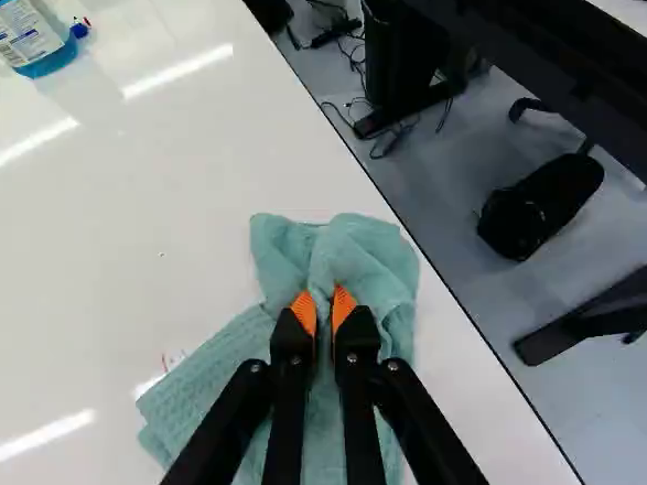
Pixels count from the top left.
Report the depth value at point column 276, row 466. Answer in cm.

About 8.1 cm

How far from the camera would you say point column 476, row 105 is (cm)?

About 130.3 cm

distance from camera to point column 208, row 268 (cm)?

About 24.5 cm

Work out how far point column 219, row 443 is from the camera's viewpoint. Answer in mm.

About 88 mm

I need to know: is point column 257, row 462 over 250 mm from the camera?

No

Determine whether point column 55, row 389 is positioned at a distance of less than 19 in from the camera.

Yes

